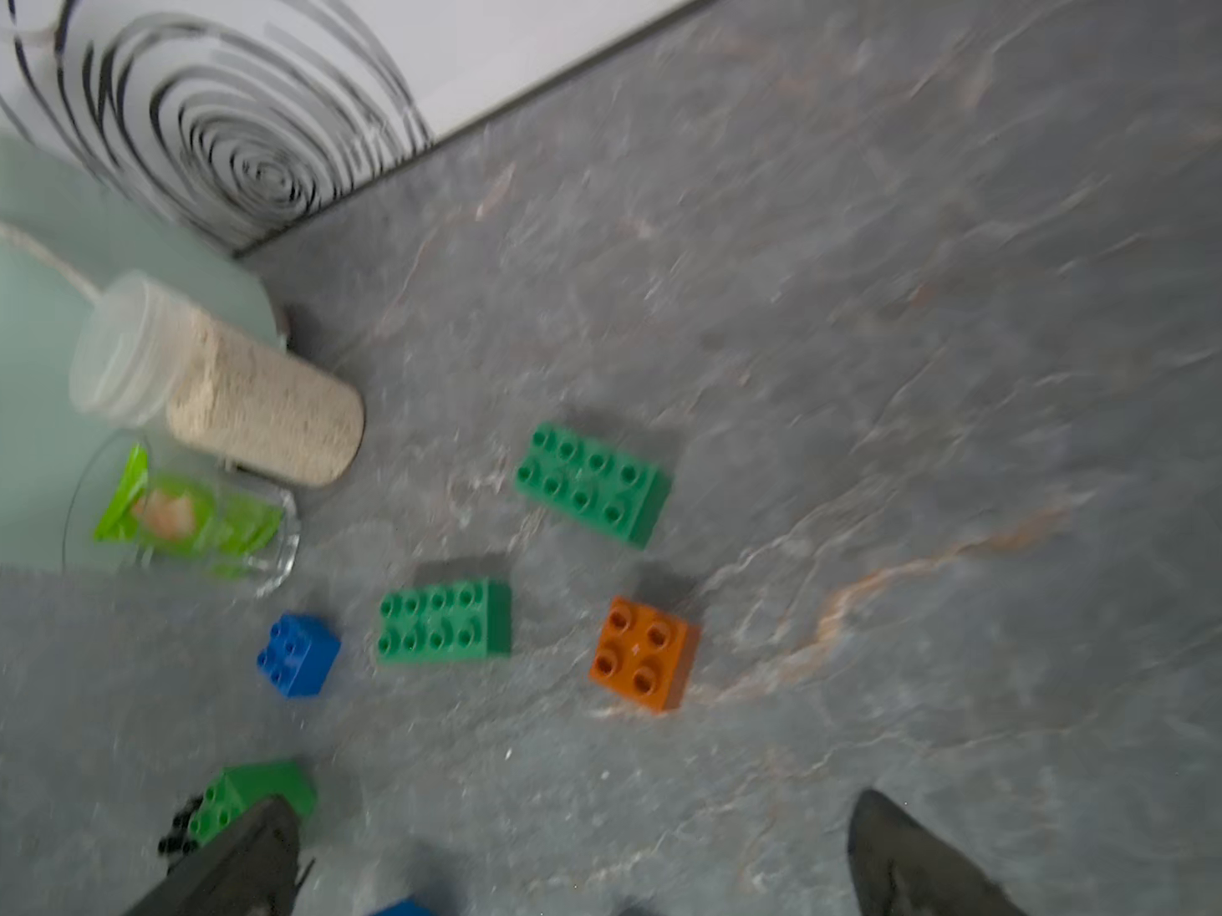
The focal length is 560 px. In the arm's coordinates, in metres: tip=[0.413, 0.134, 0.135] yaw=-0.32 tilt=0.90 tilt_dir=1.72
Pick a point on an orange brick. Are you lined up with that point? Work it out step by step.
Orange brick: pixel (643, 659)
Where the gripper would land if lowered vertically: (751, 753)
Gap right in the picture ≈ -0.032 m
Gap up in the picture ≈ 0.029 m
Picture right, in the arm's axes = (cos(yaw), sin(yaw)) = (cos(-0.32), sin(-0.32)) = (0.949, -0.315)
Picture up, in the arm's axes = (-sin(yaw), cos(yaw)) = (0.315, 0.949)
Move = gap right · picture right + gap up · picture up = -0.032 · (0.949, -0.315) + 0.029 · (0.315, 0.949) = (-0.021, 0.038) m
New position = tip + move = (0.413, 0.134) + (-0.021, 0.038) = (0.392, 0.172) m
Length of the move = √((-0.021)² + 0.038²) = 0.043 m
Lined up (within 0.02 m)? 0.043 ≥ 0.02, so no
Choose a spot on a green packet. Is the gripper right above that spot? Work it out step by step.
Green packet: pixel (164, 510)
Where the gripper would land if lowered vertically: (751, 753)
Gap right in the picture ≈ -0.293 m
Gap up in the picture ≈ 0.107 m
Picture right, in the arm's axes = (cos(yaw), sin(yaw)) = (cos(-0.32), sin(-0.32)) = (0.949, -0.315)
Picture up, in the arm's axes = (-sin(yaw), cos(yaw)) = (0.315, 0.949)
Move = gap right · picture right + gap up · picture up = -0.293 · (0.949, -0.315) + 0.107 · (0.315, 0.949) = (-0.244, 0.194) m
New position = tip + move = (0.413, 0.134) + (-0.244, 0.194) = (0.169, 0.328) m
Length of the move = √((-0.244)² + 0.194²) = 0.312 m
Lined up (within 0.02 m)? 0.312 ≥ 0.02, so no
